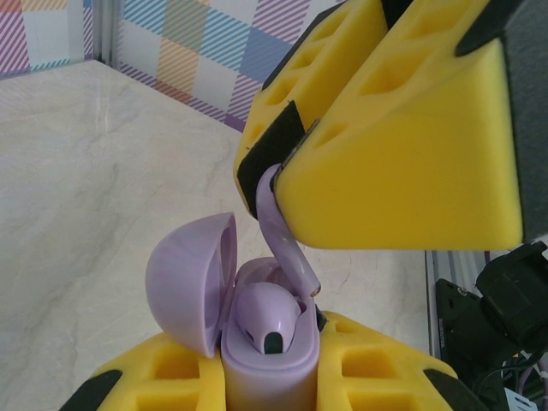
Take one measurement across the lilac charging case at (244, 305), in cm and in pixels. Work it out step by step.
True span ≈ 3.5 cm
Edge pixels: (167, 333), (316, 279)
Apparent span = √((316 − 167)² + (333 − 279)²) = 158 px
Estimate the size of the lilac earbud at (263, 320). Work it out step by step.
True span ≈ 1.3 cm
Edge pixels: (255, 347), (276, 284)
Apparent span = √((276 − 255)² + (347 − 284)²) = 66 px
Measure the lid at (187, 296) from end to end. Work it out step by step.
True span ≈ 2.7 cm
Edge pixels: (182, 343), (197, 220)
Apparent span = √((197 − 182)² + (343 − 220)²) = 124 px
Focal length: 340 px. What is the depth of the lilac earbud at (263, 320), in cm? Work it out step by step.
Distance = focal length × true span / apparent span = 340 × 1.3 / 66 = 6.7 cm
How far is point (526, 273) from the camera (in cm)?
32.0
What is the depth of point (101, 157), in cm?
45.3
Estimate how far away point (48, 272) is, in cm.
31.0
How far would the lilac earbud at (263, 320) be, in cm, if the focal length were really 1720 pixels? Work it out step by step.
Distance = focal length × true span / apparent span = 1720 × 1.3 / 66 = 33.9 cm
